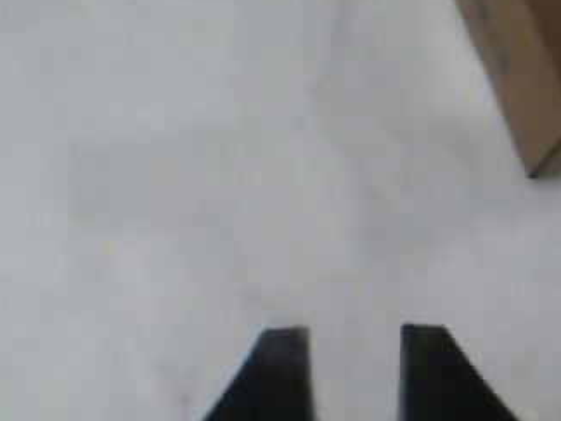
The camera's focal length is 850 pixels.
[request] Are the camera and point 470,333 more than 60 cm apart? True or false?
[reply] False.
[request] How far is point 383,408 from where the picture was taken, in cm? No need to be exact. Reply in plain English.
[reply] The scene depth at point 383,408 is 29 cm.
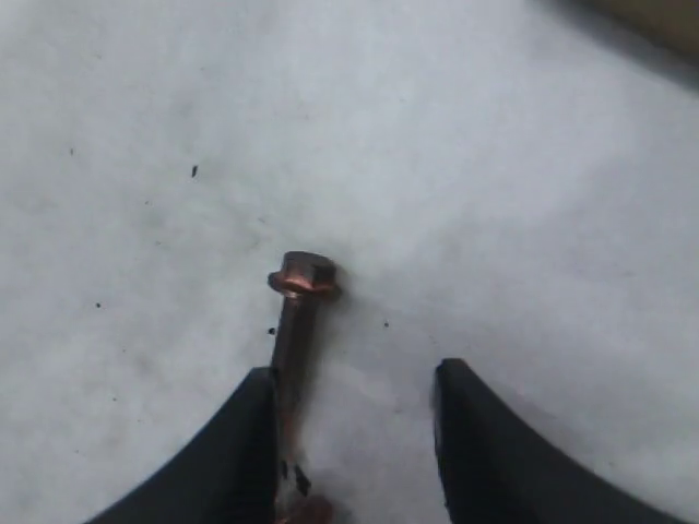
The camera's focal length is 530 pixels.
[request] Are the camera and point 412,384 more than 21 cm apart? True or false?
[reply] False.
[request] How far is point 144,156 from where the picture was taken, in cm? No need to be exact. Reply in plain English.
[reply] The scene depth at point 144,156 is 16 cm.
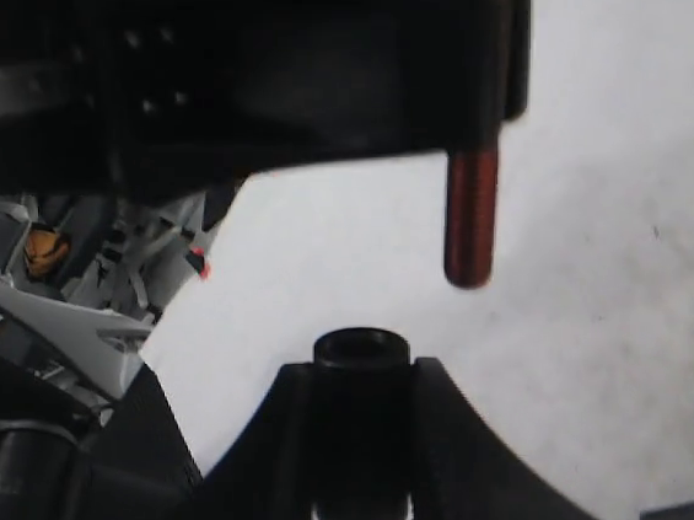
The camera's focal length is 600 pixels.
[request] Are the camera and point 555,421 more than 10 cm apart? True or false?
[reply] True.
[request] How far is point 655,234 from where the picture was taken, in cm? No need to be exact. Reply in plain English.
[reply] The scene depth at point 655,234 is 26 cm.
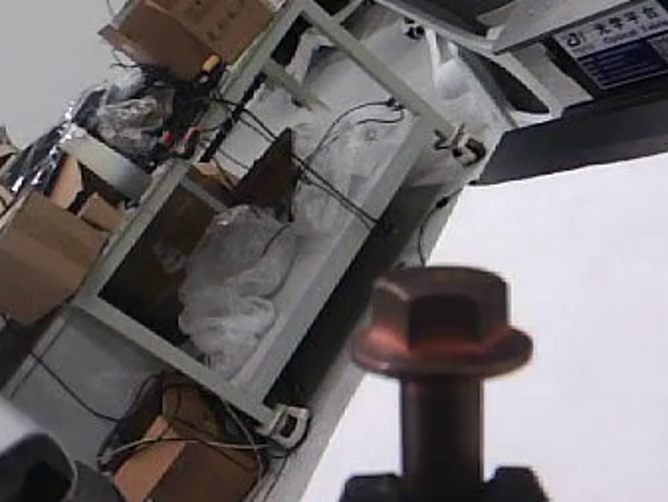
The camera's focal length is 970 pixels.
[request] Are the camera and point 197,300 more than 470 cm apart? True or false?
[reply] False.
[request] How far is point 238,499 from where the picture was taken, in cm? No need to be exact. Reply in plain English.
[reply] The scene depth at point 238,499 is 200 cm.
